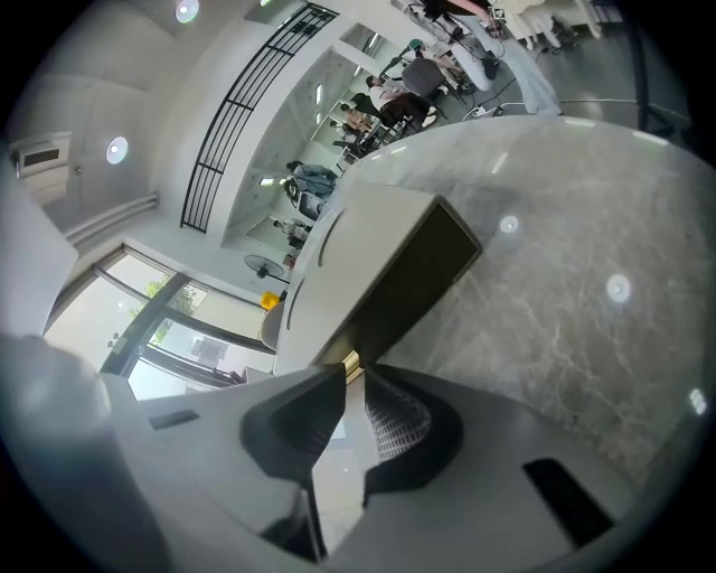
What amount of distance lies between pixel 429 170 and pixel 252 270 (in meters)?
4.304

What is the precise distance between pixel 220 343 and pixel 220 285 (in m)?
1.257

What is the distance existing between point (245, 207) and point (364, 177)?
203.36 inches

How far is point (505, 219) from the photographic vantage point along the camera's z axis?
0.081 m

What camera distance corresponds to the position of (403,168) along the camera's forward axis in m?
0.222

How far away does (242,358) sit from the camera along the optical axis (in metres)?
2.238

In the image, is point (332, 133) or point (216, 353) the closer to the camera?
point (216, 353)

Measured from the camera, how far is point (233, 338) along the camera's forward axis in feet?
7.697

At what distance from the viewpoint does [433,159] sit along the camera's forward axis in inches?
6.47

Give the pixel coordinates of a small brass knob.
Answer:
(349, 359)

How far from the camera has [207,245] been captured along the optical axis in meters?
3.167

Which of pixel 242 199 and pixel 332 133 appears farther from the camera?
pixel 332 133

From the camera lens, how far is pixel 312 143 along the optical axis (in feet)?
16.178

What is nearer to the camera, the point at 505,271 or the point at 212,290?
the point at 505,271

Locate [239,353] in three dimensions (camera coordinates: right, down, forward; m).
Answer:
(-1.941, 1.143, 2.280)

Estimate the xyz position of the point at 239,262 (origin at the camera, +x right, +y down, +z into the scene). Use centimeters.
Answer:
(-285.0, -47.6, 350.8)

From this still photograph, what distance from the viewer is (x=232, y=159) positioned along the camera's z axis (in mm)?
2525

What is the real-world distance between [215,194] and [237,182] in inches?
26.63
